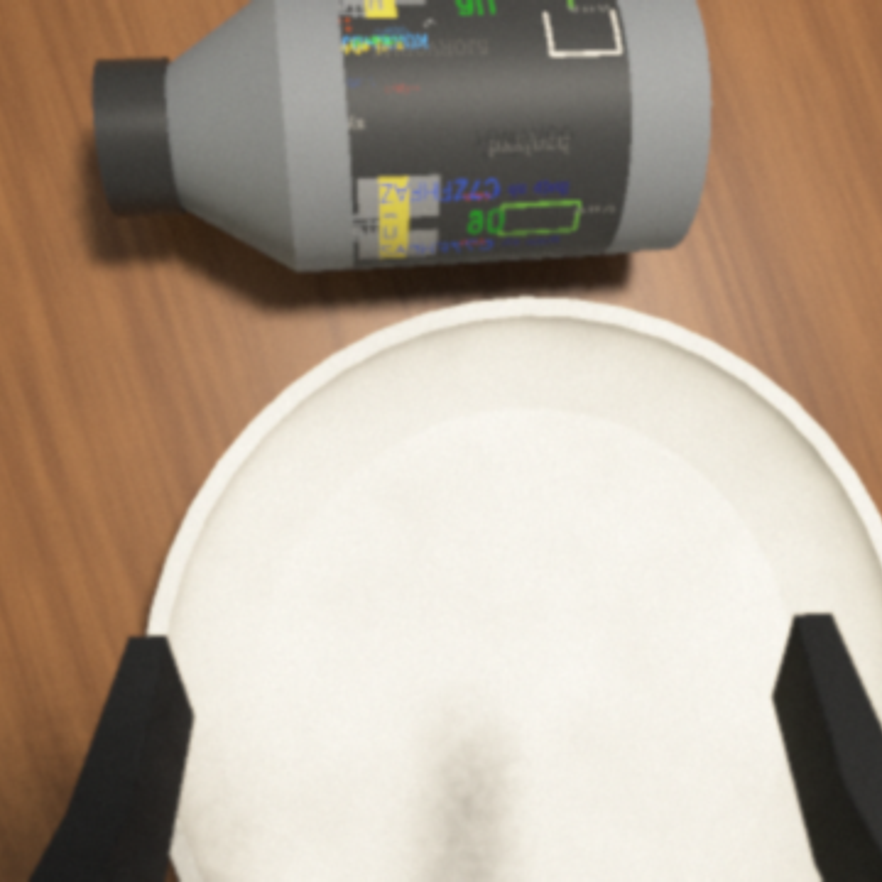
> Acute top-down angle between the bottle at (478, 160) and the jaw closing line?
3°
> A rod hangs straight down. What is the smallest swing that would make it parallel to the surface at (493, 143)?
62°
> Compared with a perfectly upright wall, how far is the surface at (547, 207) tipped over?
35°
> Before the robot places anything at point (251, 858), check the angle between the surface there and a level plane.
34°
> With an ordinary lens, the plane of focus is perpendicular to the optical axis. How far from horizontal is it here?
8°
